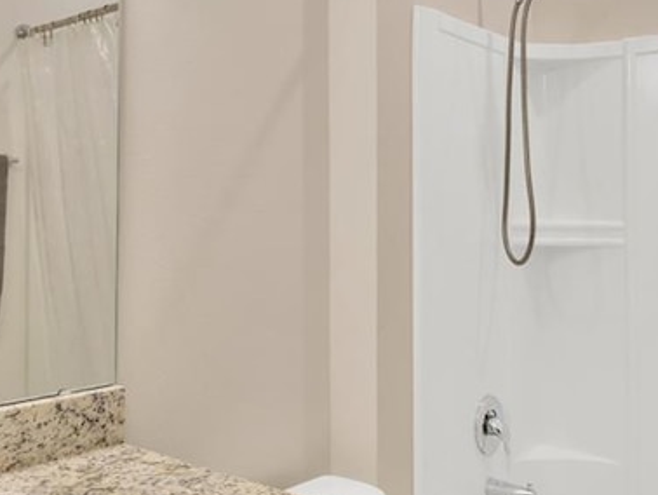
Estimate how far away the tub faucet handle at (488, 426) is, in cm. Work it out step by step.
Edges: (485, 397), (491, 455)
Real span ≈ 16.5 cm
Span in the image = √((491 - 485)² + (455 - 397)²) = 58 px
Focal length ≈ 780 px
Distance from the camera = focal length × real span / span in the image = 780 × 16.5 / 58 = 221.9 cm
